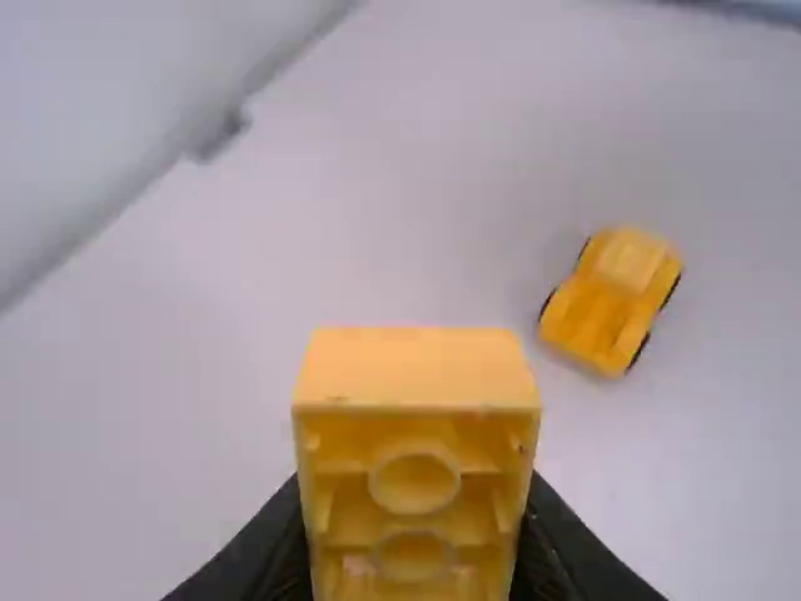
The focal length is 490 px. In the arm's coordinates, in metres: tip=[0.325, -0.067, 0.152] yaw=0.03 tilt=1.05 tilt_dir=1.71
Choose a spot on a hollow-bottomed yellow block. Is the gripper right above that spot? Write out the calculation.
Hollow-bottomed yellow block: at (419, 368)
Going straight down, the gripper lands at: (413, 482)
Error right in the image: about 0.006 m
Error up in the image: about 0.010 m
Image right, in the arm's axes = (cos(yaw), sin(yaw)) = (cos(0.03), sin(0.03)) = (1.000, 0.030)
Image up, in the arm's axes = (-sin(yaw), cos(yaw)) = (-0.030, 1.000)
Move = error right * image right + error up * image up = 0.006 * (1.000, 0.030) + 0.010 * (-0.030, 1.000) = (0.006, 0.010) m
Target = tip + move = (0.325, -0.067) + (0.006, 0.010) = (0.331, -0.057) m
Length of the move = sqrt(0.006^2 + 0.010^2) = 0.012 m
Lined up (within 0.02 m)? 0.012 < 0.02, so yes
